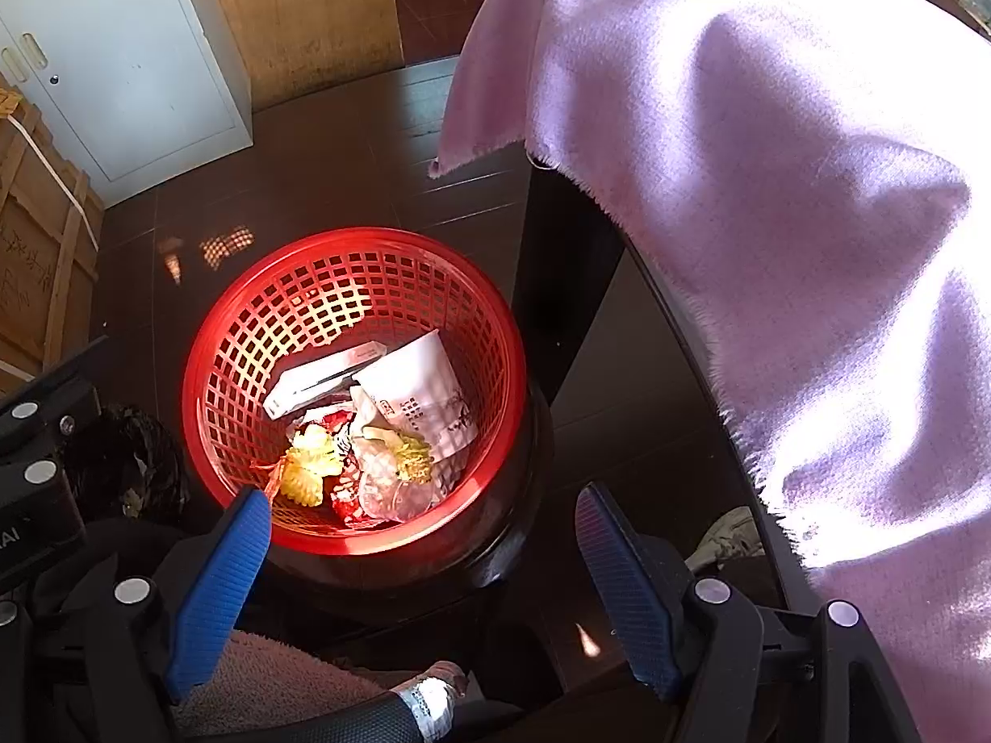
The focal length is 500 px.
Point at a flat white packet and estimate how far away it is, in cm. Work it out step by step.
Pixel: (327, 378)
Edges: (263, 402), (386, 346)
Span in pixels = √((386 − 263)² + (402 − 346)²) = 135 px
Physical span ≈ 10.9 cm
Depth = focal length × physical span / span in pixels = 500 × 10.9 / 135 = 40.4 cm
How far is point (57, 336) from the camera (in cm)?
83.6
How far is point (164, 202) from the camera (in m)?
1.17
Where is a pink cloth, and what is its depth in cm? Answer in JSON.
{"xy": [827, 177], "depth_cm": 9.4}
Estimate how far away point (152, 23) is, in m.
0.80
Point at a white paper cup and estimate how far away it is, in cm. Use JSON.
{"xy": [424, 390], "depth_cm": 34.1}
